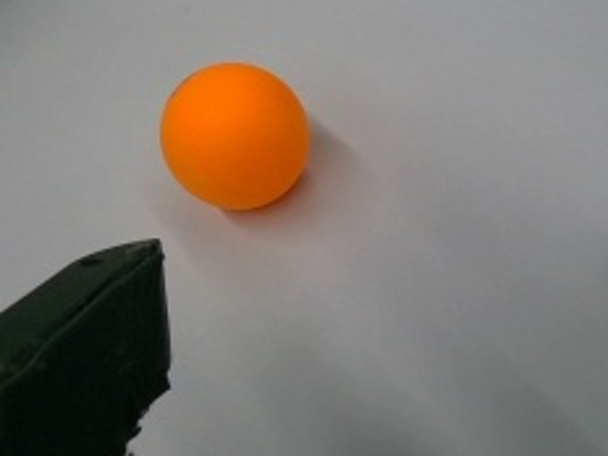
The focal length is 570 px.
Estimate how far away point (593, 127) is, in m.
0.172
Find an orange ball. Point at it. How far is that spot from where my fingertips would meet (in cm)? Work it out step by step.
Where the fingertips would meet: at (431, 258), depth ≈ 11.2 cm
Orange ball: at (234, 129), depth ≈ 14.0 cm
Forward = object depth - fingertip depth = 14.0 - 11.2 = 2.8 cm
Right of the fingertips ≈ -4.6 cm
Down from the fingertips ≈ -3.0 cm
Distance = √(forward² + right² + down²) = √(2.8² + (-4.6)² + (-3.0)²) = 6.2 cm
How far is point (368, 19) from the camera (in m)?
0.212
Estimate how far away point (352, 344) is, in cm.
14.0
